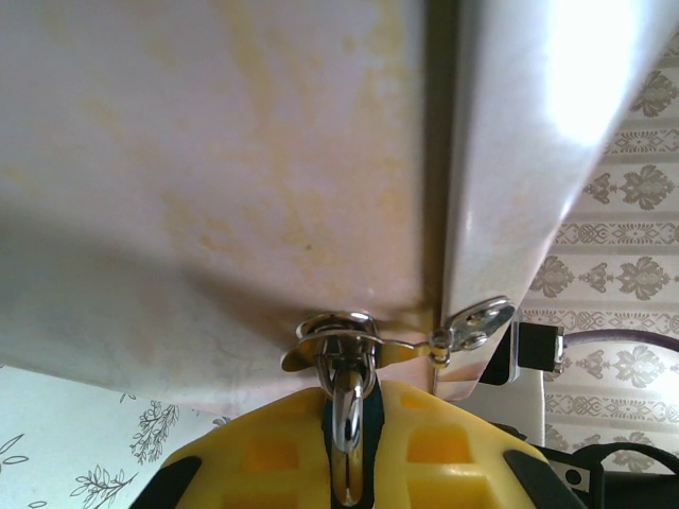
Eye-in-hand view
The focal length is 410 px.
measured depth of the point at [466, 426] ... 7 centimeters.
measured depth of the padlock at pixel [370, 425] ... 7 centimeters.
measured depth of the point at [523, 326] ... 21 centimeters.
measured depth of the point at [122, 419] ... 15 centimeters.
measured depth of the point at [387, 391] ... 9 centimeters.
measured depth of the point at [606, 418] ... 66 centimeters.
